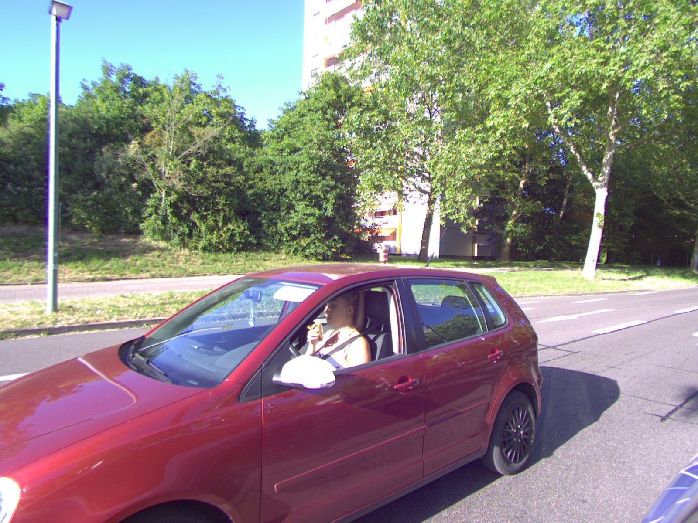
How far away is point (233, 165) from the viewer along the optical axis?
805 inches

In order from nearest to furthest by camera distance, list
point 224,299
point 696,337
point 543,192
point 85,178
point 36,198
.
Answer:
point 224,299
point 696,337
point 36,198
point 85,178
point 543,192

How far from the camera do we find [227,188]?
68.9 feet

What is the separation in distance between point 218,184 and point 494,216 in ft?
102

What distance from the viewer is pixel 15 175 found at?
59.2ft

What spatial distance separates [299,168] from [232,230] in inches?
206

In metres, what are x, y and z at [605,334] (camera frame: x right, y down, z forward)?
(5.18, 1.43, 8.80)

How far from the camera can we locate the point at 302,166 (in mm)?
22505

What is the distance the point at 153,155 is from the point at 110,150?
1886mm

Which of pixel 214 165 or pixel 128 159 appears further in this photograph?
pixel 214 165

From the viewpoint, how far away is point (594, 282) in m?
20.3

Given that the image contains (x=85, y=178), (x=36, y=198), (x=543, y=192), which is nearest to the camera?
(x=36, y=198)

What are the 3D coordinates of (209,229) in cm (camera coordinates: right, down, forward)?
(-653, -143, 2018)

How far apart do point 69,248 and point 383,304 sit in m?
17.0

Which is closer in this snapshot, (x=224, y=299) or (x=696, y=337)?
(x=224, y=299)

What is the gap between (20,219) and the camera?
17.5 m

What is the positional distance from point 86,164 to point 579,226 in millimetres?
42470

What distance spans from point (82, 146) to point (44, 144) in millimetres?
1638

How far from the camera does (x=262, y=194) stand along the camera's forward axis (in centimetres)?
2212

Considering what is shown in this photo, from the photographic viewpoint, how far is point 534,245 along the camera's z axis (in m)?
38.5

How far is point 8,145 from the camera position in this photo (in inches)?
778

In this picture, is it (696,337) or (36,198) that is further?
(36,198)

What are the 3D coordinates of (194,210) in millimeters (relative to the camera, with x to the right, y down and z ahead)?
(-7208, -2296, 20142)
